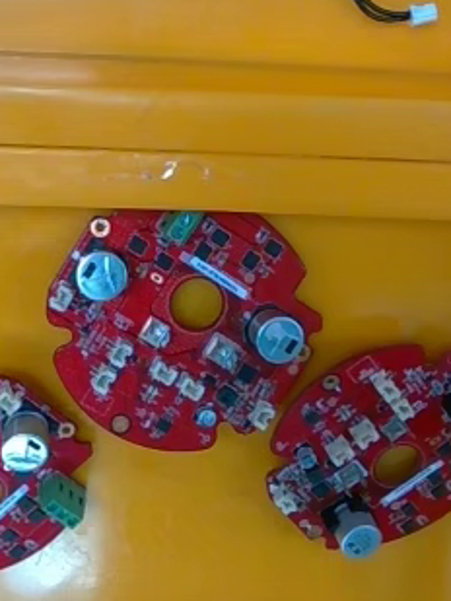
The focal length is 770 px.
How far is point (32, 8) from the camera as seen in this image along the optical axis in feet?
0.77

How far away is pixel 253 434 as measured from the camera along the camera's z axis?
0.29 metres

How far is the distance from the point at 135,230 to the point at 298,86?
2.90 inches

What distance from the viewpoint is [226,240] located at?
0.862 ft

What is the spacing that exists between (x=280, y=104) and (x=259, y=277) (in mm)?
87

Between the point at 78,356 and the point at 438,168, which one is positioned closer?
the point at 438,168

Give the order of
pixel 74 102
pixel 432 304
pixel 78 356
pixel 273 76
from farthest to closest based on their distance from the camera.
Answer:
1. pixel 432 304
2. pixel 78 356
3. pixel 273 76
4. pixel 74 102

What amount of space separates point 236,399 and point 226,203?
9.7 cm

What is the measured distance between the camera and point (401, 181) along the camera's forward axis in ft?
0.65

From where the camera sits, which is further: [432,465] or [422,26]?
[432,465]

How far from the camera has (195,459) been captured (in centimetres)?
29.3

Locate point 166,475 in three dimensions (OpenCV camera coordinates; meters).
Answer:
(-0.023, 0.067, 0.294)

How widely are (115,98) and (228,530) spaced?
0.615ft

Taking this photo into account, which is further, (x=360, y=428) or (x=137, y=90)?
(x=360, y=428)

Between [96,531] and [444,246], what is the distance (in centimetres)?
17.2

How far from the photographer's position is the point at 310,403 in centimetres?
27.4

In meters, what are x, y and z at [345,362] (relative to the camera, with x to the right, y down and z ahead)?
(0.042, 0.022, 0.271)

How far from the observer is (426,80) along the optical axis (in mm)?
247

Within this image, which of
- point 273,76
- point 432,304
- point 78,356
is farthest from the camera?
point 432,304

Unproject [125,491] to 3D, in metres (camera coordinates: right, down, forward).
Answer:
(-0.039, 0.074, 0.295)

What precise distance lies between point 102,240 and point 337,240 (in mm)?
82

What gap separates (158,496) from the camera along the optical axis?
0.30 meters

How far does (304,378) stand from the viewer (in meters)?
0.28
